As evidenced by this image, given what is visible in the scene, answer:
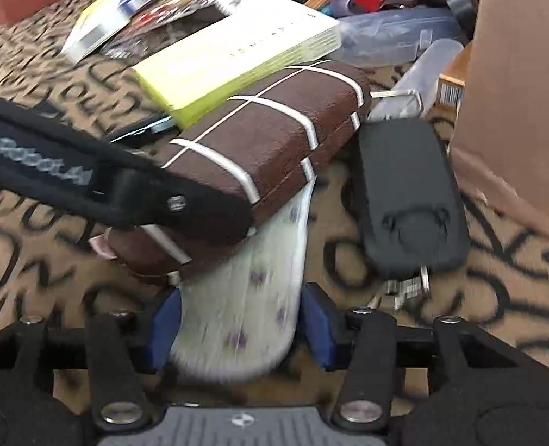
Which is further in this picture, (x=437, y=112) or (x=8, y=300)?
(x=437, y=112)

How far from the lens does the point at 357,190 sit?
0.606ft

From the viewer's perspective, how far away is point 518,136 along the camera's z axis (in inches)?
5.27

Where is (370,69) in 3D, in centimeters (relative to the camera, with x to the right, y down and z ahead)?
(7.0, -10.8, 27.0)

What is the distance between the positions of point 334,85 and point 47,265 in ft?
0.547

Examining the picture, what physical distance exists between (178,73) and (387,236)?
0.496 feet

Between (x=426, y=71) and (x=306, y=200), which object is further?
(x=426, y=71)

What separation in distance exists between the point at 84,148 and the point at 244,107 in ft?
0.346

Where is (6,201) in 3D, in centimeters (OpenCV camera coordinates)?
(-15.8, -1.1, 20.1)

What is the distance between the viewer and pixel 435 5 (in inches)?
11.24

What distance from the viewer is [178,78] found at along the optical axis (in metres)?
0.218

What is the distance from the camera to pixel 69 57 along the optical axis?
31.2 cm

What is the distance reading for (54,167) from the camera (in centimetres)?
9.0

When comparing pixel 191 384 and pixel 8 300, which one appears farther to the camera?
pixel 8 300

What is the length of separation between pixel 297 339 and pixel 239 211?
50 mm

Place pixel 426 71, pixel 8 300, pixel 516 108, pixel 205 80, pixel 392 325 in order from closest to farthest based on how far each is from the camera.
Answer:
pixel 392 325
pixel 516 108
pixel 8 300
pixel 205 80
pixel 426 71

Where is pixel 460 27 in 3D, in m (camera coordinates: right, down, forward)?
(0.150, -0.151, 0.269)

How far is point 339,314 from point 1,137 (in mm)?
100

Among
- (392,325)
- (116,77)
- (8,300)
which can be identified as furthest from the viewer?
(116,77)

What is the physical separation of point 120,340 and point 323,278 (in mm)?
96

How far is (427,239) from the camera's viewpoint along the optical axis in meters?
0.156

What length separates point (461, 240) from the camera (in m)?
0.152

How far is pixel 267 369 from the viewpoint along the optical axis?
135 millimetres
